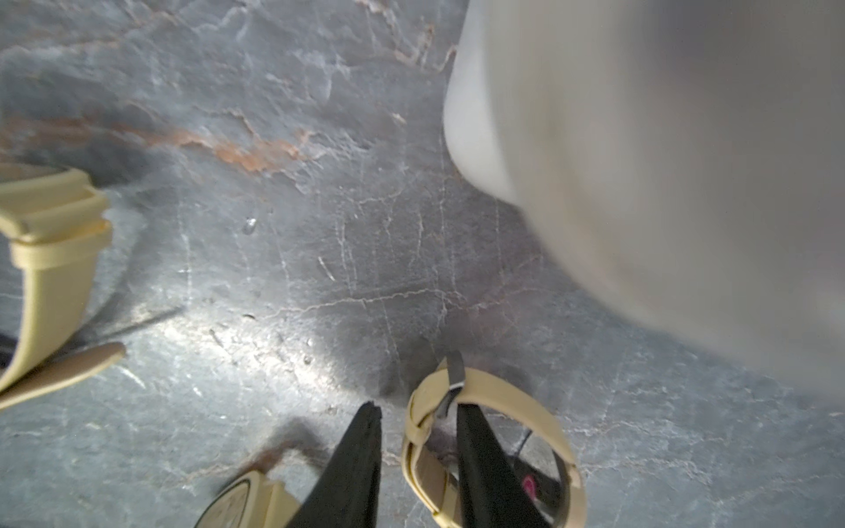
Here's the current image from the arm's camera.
**Question:** How far should the hand move laterally to line up with the beige watch near column 68, row 232? A rough figure will do.
**Answer:** Left 80 mm

**Question:** Looking at the wrist camera feed, what's the up/down separation between the beige watch near column 68, row 232 and the gripper's pointing line? A rough figure will do.
**Answer:** Up 62 mm

